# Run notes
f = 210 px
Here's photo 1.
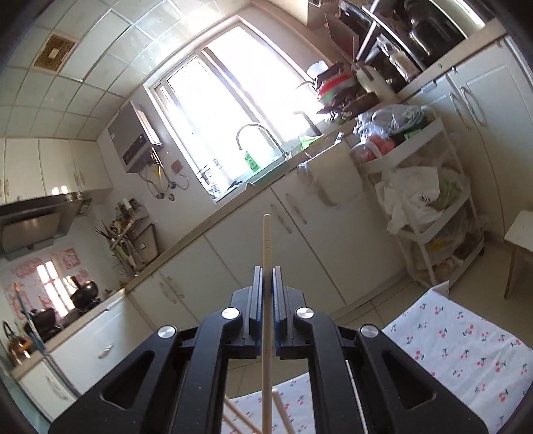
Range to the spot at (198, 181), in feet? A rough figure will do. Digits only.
5
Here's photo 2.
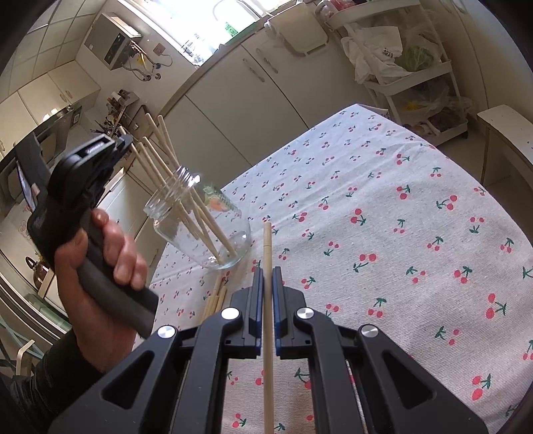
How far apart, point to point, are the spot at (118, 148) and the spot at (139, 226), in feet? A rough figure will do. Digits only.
4
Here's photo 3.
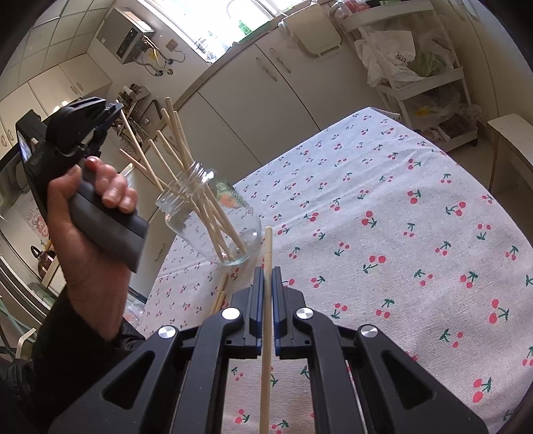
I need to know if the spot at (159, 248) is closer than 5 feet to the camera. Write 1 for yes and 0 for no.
1
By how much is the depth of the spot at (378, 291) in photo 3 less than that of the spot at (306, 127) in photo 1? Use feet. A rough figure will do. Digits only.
4
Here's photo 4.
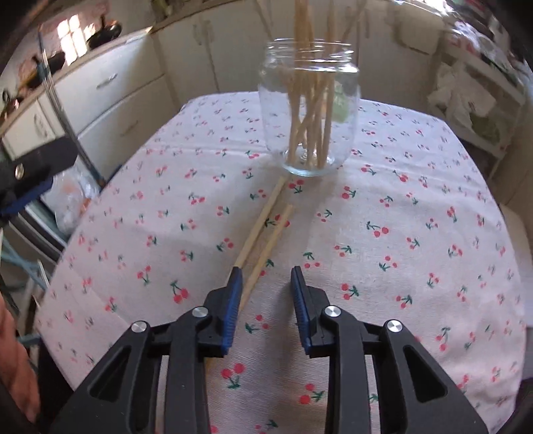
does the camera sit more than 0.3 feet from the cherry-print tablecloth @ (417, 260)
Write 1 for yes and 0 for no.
1
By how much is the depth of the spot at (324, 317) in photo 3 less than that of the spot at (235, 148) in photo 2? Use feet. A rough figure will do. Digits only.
3
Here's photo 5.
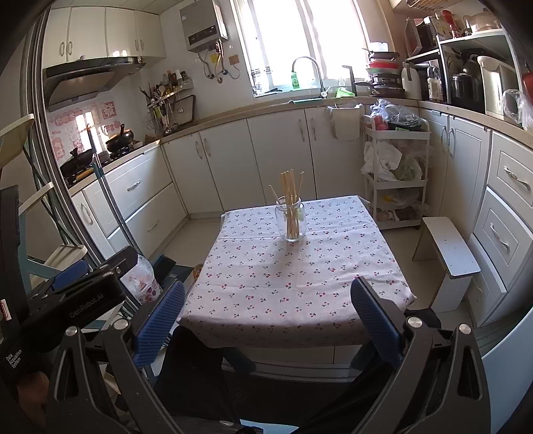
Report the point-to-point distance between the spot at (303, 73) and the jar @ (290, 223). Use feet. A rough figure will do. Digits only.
5
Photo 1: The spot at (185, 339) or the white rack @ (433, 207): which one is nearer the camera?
spot at (185, 339)
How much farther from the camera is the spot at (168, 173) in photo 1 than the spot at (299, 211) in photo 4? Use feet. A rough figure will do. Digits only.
4
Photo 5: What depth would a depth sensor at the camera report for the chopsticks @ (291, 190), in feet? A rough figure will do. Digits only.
2
